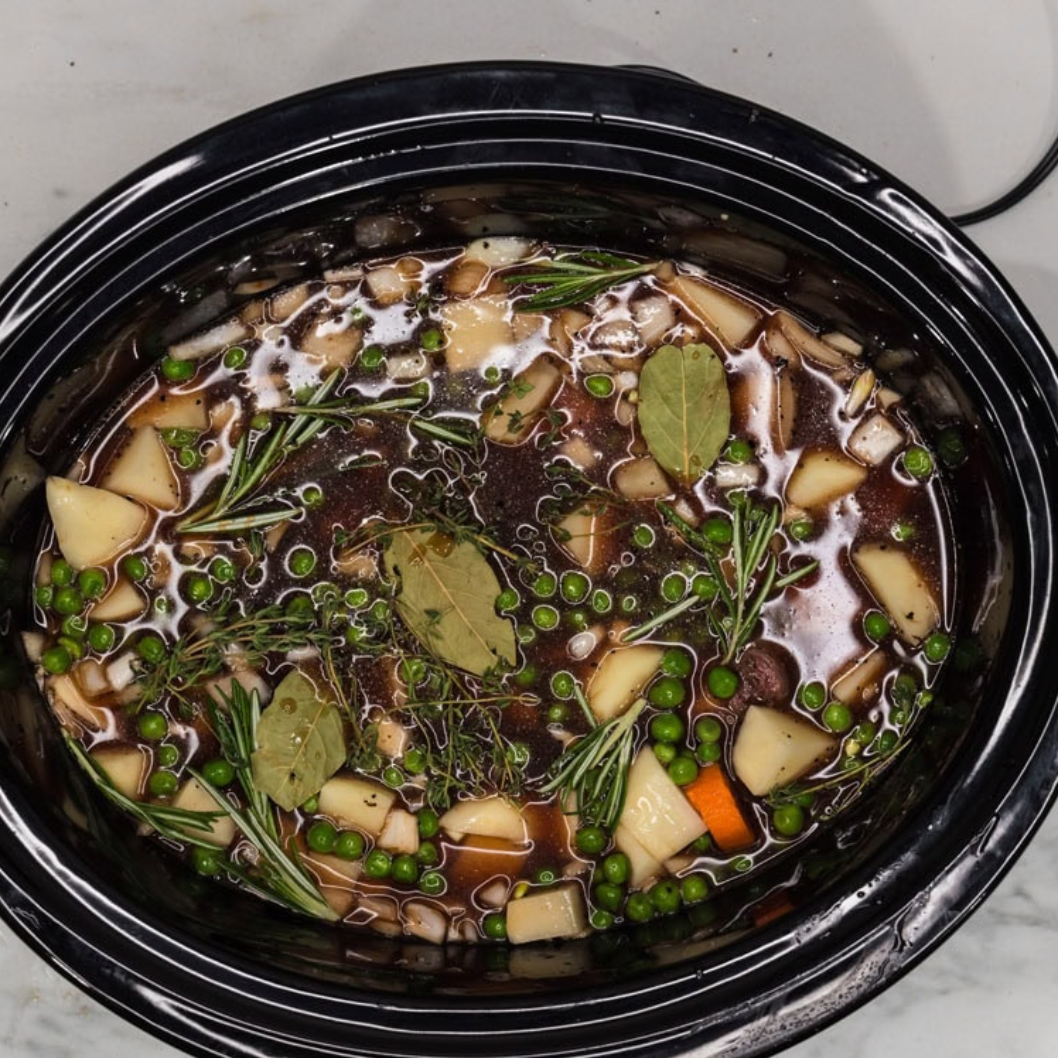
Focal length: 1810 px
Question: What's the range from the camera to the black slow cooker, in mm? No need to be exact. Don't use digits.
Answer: five hundred sixty-four millimetres

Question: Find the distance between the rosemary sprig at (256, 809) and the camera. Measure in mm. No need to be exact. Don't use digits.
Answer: six hundred six millimetres

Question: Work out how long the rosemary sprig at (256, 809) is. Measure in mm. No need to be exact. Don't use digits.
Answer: seventy-nine millimetres

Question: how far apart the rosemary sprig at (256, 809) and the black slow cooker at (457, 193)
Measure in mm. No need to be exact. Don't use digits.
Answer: two hundred twelve millimetres

